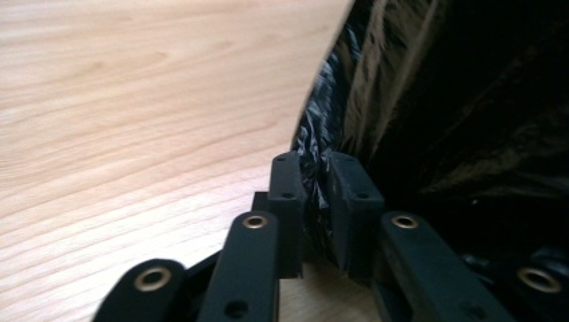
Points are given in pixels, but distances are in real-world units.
the spot at pixel (128, 71) / the spot at pixel (216, 116) distance: 74 mm.
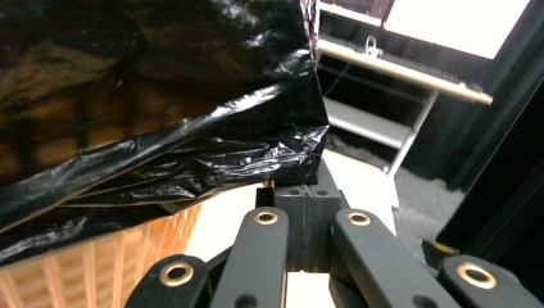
the spot at pixel (488, 168) / the spot at pixel (381, 26) distance: 979 mm.
